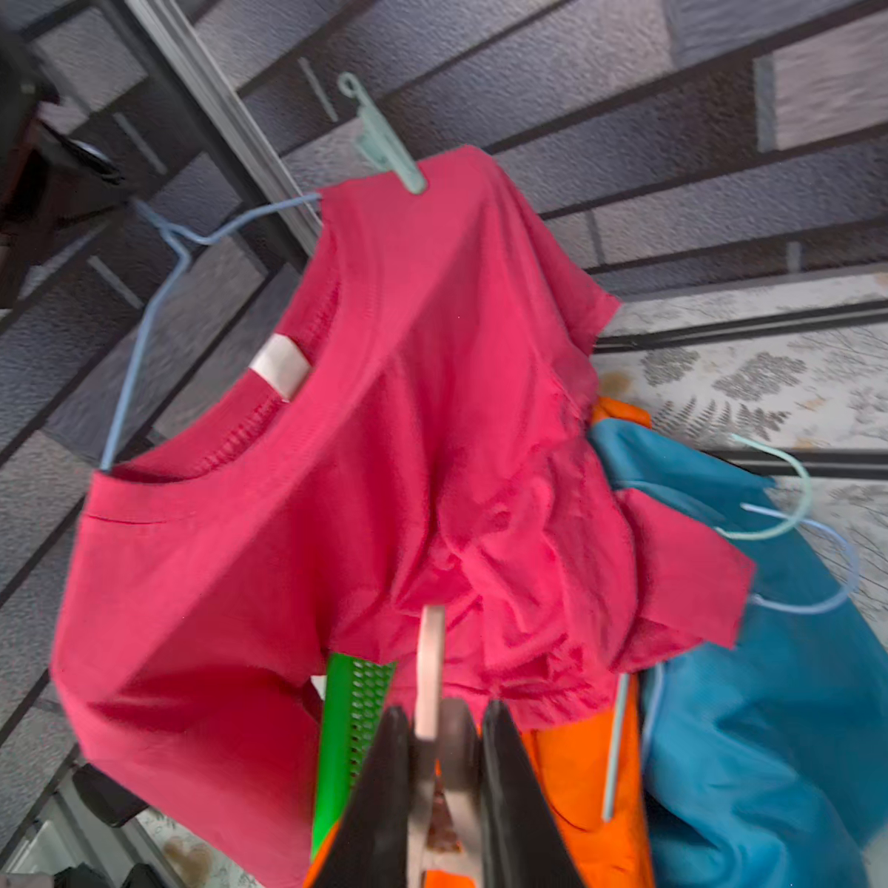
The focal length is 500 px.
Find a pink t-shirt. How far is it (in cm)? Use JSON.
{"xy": [415, 430], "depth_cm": 32.9}
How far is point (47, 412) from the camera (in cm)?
57.9
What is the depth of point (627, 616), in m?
0.270
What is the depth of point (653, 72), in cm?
48.2
